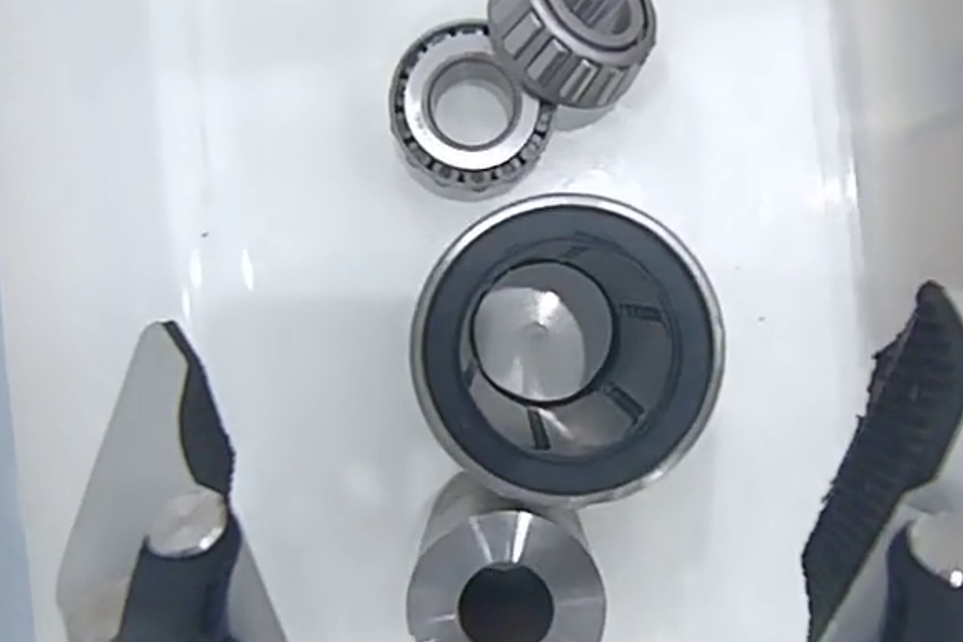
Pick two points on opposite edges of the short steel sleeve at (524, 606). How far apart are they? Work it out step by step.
True size ≈ 3.7 cm
Endpoints: (413, 571), (602, 632)
Apparent size = √((602 - 413)² + (632 - 571)²) = 199 px
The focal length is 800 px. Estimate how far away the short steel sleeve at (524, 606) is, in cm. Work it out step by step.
Distance from the camera = focal length · true size / apparent size = 800 · 3.7 / 199 = 14.9 cm
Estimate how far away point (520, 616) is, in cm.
14.8
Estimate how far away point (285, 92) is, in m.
0.194
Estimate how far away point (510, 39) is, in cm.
17.0
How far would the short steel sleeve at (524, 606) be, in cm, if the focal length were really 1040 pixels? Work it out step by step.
Distance from the camera = focal length · true size / apparent size = 1040 · 3.7 / 199 = 19.3 cm
